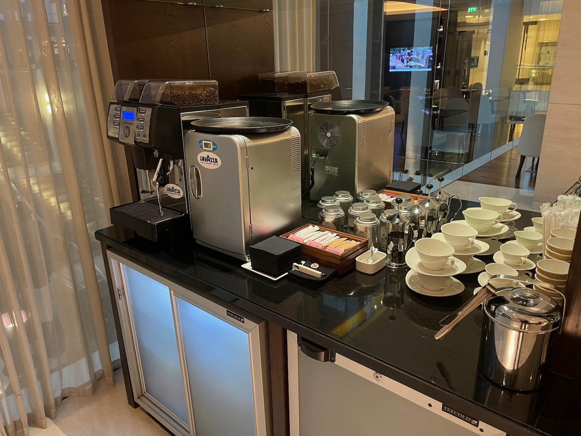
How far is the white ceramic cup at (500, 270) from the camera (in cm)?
127.3
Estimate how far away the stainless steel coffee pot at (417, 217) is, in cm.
156.5
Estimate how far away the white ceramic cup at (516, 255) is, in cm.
130.2
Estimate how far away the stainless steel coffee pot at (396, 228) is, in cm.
145.8
